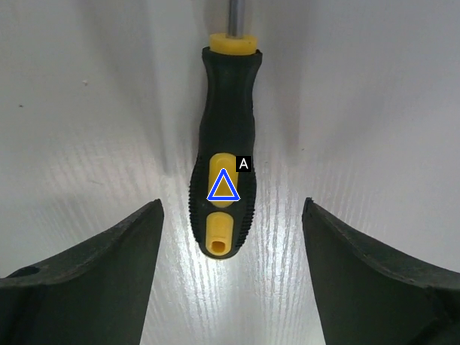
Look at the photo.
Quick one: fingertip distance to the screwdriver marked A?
~20 millimetres

